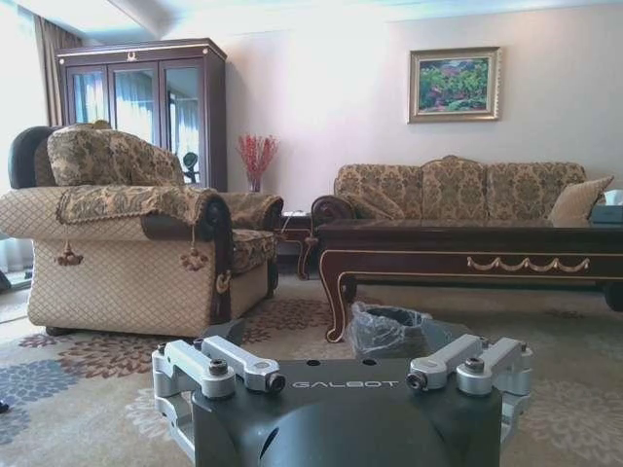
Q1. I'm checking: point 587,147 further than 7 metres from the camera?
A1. No.

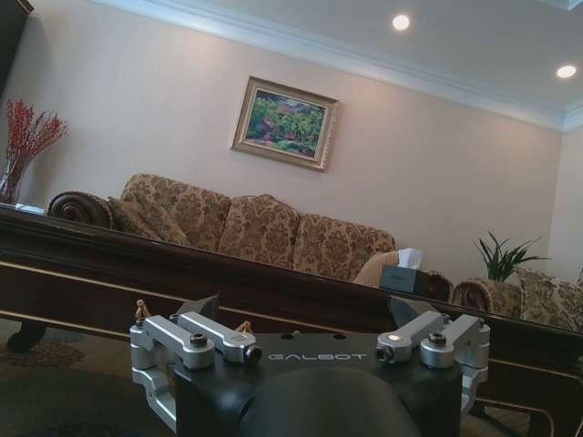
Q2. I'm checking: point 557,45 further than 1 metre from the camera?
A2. Yes.

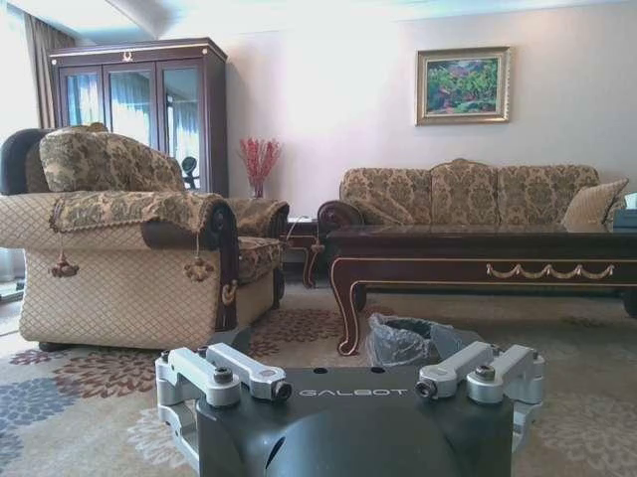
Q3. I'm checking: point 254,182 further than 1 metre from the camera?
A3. Yes.

